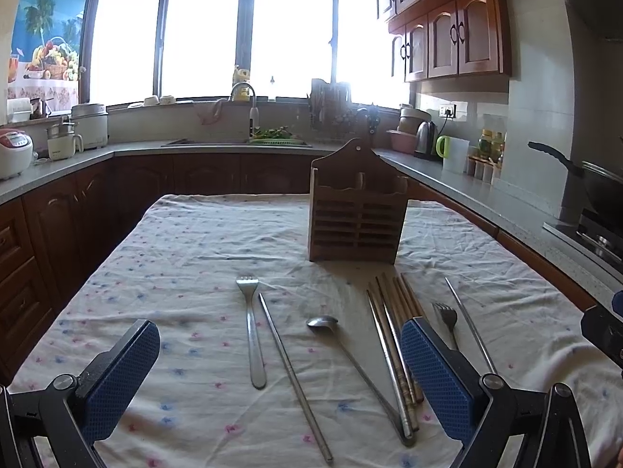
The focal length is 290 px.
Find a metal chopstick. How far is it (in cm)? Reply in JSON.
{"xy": [280, 347], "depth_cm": 27.1}
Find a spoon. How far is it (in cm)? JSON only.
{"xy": [325, 323], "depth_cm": 29.9}
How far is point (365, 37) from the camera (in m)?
1.791
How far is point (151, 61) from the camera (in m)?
1.806
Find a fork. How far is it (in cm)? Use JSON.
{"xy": [246, 283], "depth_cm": 35.6}
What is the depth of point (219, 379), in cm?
23.1
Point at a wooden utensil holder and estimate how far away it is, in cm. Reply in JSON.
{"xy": [359, 197], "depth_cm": 40.5}
